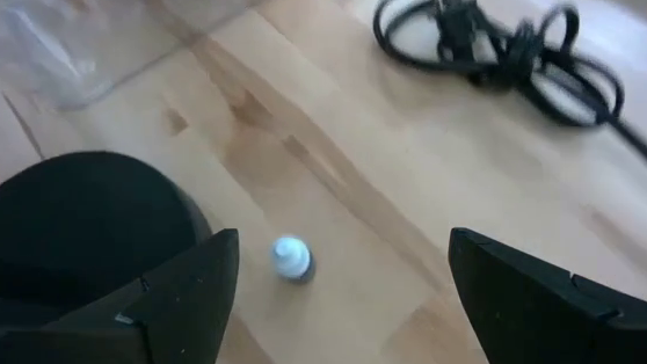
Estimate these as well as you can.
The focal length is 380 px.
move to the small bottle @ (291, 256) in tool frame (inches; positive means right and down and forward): (-1, +1, +2)
